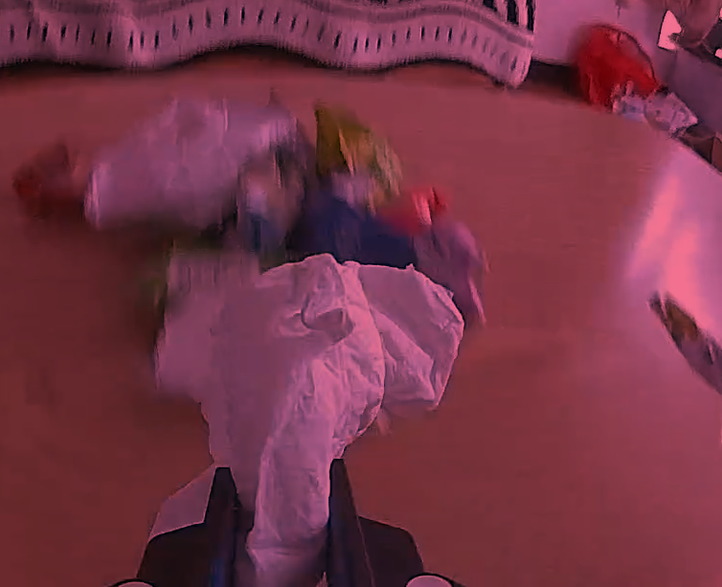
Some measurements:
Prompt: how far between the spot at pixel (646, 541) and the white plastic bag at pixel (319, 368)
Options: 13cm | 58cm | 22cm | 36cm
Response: 22cm

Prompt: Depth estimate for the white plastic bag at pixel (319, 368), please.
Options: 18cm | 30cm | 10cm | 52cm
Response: 10cm

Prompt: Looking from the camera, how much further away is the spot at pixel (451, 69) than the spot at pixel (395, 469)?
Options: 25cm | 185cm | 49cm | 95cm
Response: 95cm

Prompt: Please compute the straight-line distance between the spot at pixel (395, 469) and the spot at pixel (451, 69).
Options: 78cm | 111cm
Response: 111cm

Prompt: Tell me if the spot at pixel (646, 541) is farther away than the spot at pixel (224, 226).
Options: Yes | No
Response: No

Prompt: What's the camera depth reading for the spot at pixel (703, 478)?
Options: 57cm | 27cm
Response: 27cm

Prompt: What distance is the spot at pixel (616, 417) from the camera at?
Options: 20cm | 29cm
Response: 29cm

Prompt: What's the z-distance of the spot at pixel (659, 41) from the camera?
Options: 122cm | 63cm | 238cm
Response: 238cm

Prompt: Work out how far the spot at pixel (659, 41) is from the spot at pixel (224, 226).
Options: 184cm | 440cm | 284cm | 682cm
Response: 284cm

